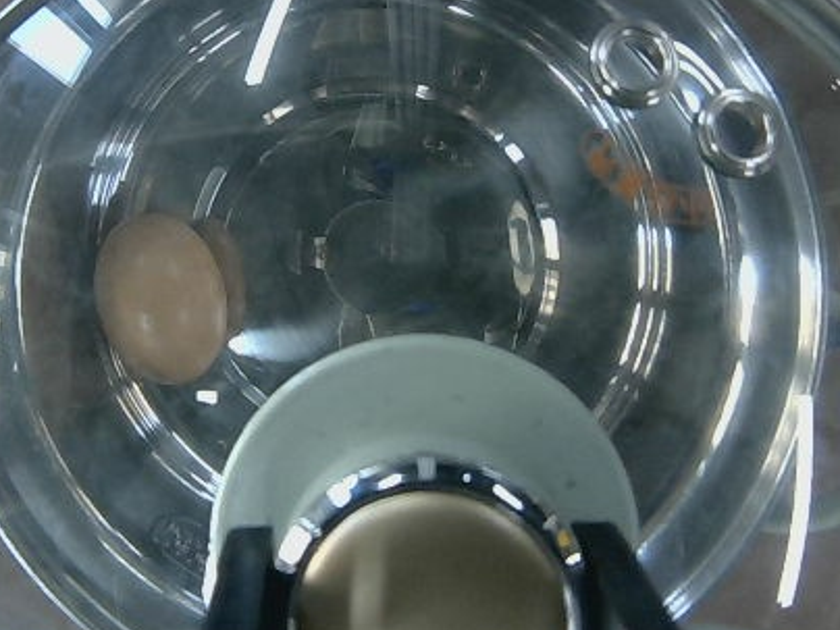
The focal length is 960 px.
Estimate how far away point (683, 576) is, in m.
0.258
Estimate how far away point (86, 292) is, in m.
0.285
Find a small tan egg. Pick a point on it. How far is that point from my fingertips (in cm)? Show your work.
Where the fingertips would meet: at (420, 579), depth: about 16.0 cm
Small tan egg: at (161, 296), depth: about 30.0 cm
Forward = object depth - fingertip depth = 30.0 - 16.0 = 14.0 cm
Right of the fingertips: about -7.2 cm
Down from the fingertips: about -3.6 cm
Straight-line distance = sqrt(forward^2 + right^2 + down^2) = sqrt(14.0^2 + (-7.2)^2 + (-3.6)^2) = 16.1 cm
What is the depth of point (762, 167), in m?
0.233
